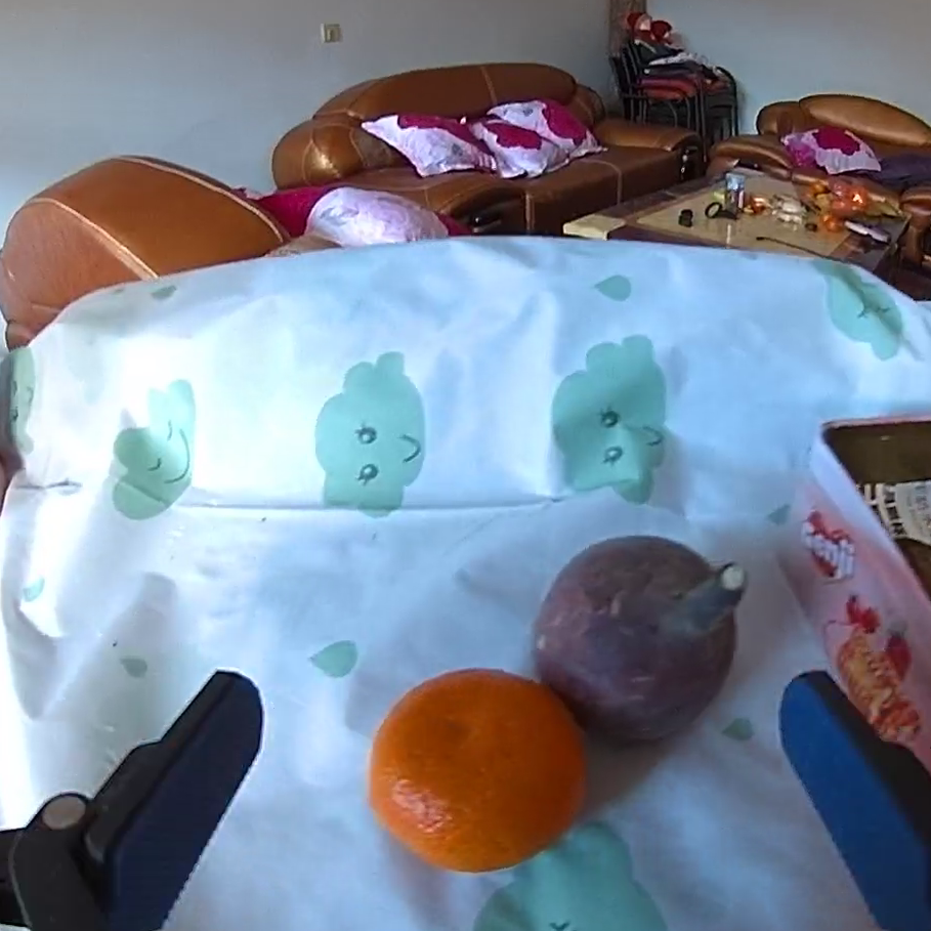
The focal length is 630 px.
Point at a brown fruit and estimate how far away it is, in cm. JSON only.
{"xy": [636, 623], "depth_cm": 13.0}
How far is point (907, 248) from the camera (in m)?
2.489
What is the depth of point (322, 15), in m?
1.968
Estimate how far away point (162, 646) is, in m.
0.172
